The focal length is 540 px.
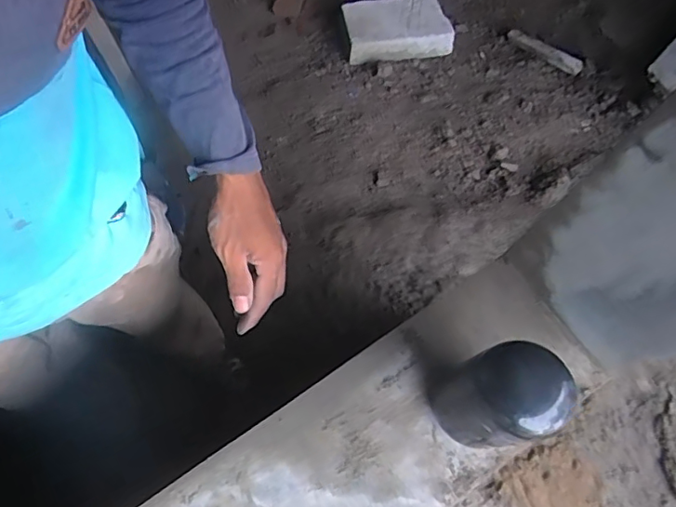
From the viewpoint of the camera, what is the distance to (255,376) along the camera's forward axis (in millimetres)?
1339

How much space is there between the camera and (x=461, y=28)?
1.831 m

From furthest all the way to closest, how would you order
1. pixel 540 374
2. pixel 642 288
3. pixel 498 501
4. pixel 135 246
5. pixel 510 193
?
pixel 510 193, pixel 498 501, pixel 135 246, pixel 642 288, pixel 540 374

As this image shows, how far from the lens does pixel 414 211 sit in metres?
1.479

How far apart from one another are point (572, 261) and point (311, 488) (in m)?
0.282

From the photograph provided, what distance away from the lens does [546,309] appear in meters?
0.538

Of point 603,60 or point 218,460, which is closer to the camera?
point 218,460

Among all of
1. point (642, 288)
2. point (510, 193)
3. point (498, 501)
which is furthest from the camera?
point (510, 193)

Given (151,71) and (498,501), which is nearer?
(151,71)

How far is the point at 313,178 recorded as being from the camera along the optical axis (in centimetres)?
145.7

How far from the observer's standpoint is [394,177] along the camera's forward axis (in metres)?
1.542

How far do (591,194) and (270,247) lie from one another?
0.905 ft

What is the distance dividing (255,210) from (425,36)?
1.372 meters

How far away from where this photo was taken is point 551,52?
1672mm

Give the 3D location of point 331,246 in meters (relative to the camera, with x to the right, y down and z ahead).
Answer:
(-0.023, -0.021, 1.407)

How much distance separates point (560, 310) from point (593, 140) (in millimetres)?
1188

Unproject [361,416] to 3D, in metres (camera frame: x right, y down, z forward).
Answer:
(0.018, 0.140, 0.479)

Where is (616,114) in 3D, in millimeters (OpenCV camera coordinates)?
(759, -386, 1585)

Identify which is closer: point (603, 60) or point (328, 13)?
point (603, 60)

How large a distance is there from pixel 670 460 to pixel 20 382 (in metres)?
1.374

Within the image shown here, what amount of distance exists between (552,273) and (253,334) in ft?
3.145

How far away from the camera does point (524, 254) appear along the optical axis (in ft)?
1.718

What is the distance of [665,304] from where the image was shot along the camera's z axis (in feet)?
1.367
